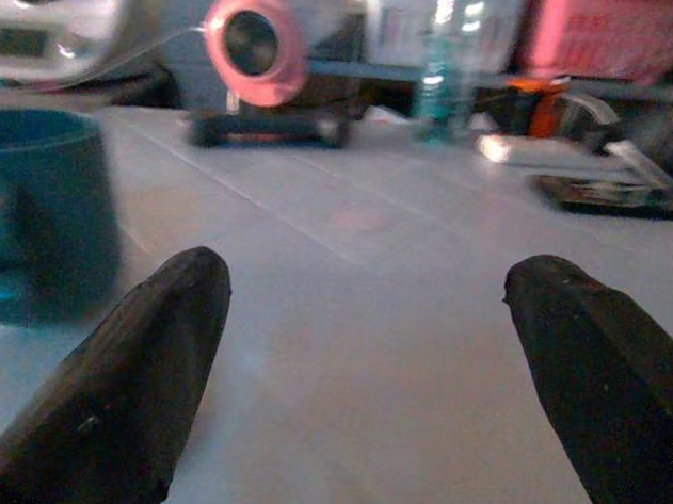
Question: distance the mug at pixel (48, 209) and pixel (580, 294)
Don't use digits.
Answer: Nineteen centimetres.

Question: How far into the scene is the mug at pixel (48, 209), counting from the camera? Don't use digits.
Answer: Seventeen centimetres.

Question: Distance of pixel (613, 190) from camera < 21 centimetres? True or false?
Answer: False.

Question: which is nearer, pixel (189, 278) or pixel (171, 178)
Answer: Pixel (189, 278).

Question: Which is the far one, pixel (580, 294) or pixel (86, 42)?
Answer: Pixel (86, 42).

